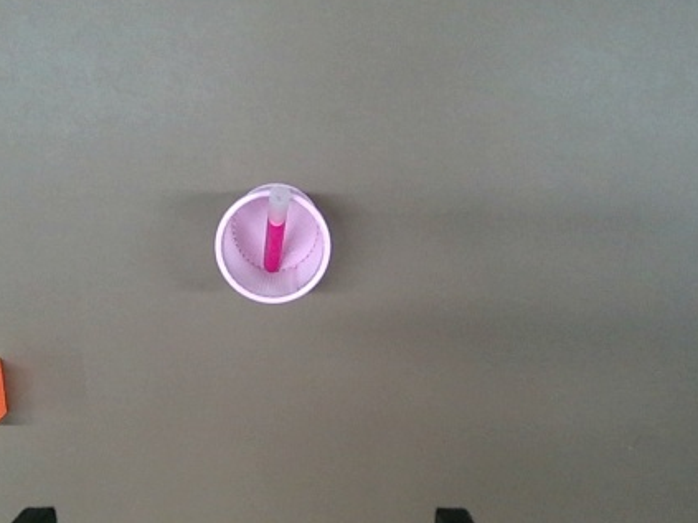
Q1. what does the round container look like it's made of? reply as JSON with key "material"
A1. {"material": "plastic"}

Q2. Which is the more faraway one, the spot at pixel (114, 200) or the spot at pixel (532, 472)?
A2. the spot at pixel (532, 472)

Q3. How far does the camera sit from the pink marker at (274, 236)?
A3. approx. 536mm

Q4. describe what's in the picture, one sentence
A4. A pinkish cup with a pink and whitish marker-like stick in it sits on a plain grey-brown surface, with part of an orange object at the left edge and two dark tips at the bottom edge.

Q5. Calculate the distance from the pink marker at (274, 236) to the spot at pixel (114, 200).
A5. approx. 162mm

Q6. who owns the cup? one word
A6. Unknown

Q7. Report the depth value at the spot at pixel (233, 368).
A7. approx. 615mm

